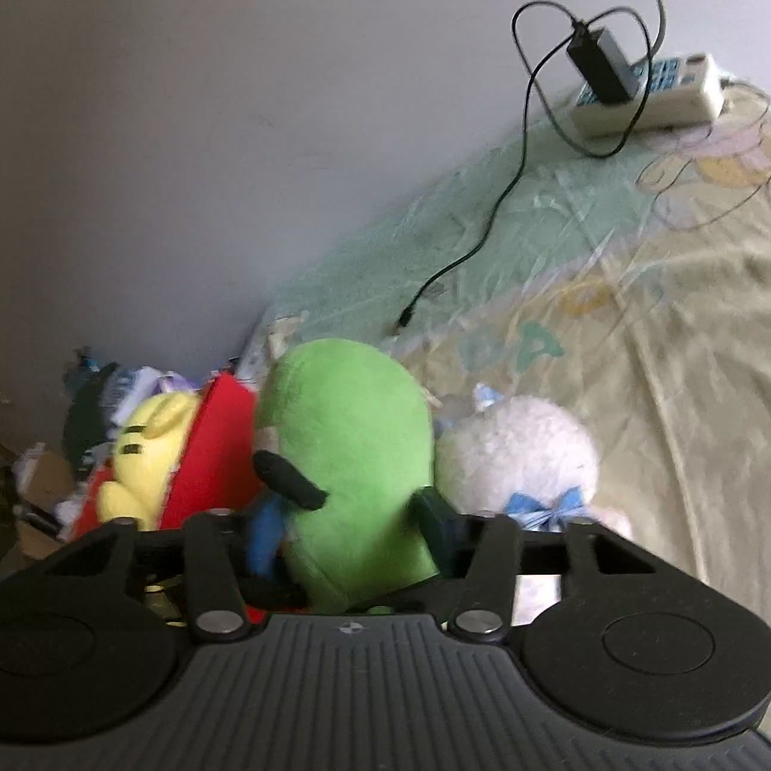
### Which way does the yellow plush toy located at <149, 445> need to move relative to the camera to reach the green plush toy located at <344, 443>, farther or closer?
closer

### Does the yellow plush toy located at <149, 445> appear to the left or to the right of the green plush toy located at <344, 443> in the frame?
left

